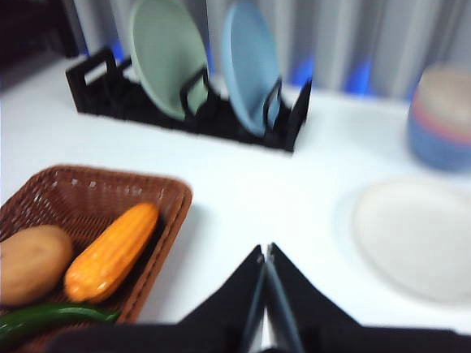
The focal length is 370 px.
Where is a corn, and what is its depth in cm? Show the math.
Position in the image: (110, 251)
Edge pixels: (70, 300), (159, 211)
Apparent size = sqrt((159 - 70)^2 + (300 - 211)^2) = 126 px
Physical size ≈ 13.3 cm
Depth = focal length * physical size / apparent size = 370 * 13.3 / 126 = 39.1 cm
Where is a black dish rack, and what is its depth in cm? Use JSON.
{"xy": [190, 113], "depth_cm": 62.8}
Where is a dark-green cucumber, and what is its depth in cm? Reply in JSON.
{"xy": [49, 317], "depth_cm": 33.1}
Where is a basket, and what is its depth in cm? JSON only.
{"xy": [159, 192], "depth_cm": 44.4}
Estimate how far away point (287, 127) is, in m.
0.60
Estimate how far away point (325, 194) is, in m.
0.54
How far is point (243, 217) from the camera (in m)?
0.50
